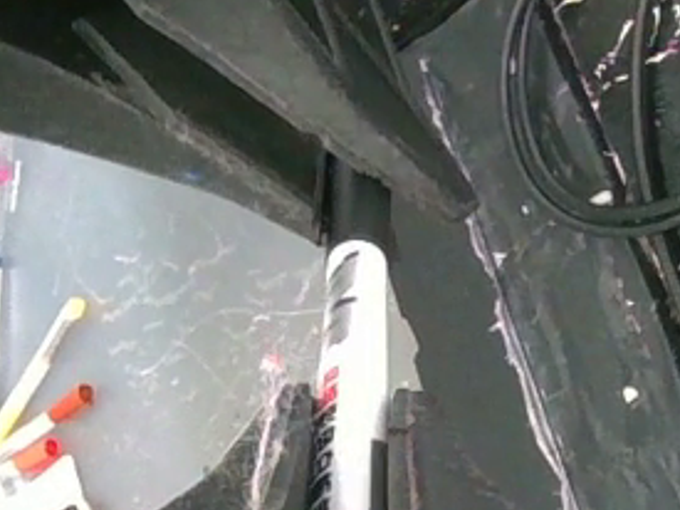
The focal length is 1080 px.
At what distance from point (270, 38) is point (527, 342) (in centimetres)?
29.1

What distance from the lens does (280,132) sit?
20.3cm

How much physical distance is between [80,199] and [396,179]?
0.526 m

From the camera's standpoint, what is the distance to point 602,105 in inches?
16.66

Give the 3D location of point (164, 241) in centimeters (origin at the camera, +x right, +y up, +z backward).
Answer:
(-10.0, 0.7, -62.5)

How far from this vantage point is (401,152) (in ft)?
0.635

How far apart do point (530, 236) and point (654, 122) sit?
71 millimetres

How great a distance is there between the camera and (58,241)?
707mm

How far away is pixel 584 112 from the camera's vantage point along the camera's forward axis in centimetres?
42.8

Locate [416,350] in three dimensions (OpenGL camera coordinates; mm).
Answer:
(35, -43, -482)

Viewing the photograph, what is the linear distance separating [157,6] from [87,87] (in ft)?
0.061

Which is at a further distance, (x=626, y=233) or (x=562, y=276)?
(x=562, y=276)

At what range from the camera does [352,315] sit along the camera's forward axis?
161mm

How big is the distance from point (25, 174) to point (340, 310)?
2.033 ft

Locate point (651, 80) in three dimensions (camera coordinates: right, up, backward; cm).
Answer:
(12.1, 6.7, -40.8)

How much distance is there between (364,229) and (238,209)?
39.7 centimetres

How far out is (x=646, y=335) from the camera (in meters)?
0.405

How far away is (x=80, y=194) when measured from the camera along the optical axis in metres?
0.694

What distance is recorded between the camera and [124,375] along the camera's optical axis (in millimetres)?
648

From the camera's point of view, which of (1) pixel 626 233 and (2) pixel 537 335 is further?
(2) pixel 537 335
